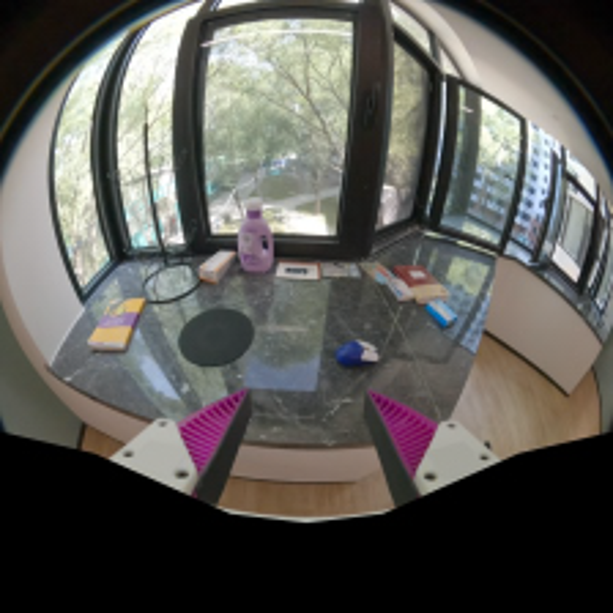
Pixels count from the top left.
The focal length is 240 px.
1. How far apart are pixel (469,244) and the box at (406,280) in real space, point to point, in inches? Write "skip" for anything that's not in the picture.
35.5
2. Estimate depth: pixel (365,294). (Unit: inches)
31.8
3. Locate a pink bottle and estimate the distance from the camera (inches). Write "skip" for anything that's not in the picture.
(253,239), 31.2 inches
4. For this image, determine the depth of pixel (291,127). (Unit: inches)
26.6
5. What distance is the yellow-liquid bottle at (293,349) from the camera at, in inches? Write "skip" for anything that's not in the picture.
skip
